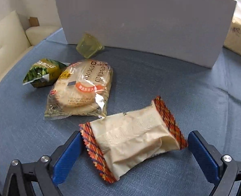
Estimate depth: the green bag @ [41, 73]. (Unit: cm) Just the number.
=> 14
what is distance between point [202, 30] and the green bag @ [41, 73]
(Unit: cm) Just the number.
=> 22
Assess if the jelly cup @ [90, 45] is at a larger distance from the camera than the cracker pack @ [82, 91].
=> Yes
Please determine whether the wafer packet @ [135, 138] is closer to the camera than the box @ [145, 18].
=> Yes
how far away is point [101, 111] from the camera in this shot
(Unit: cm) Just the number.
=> 12
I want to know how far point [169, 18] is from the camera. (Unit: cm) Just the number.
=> 13
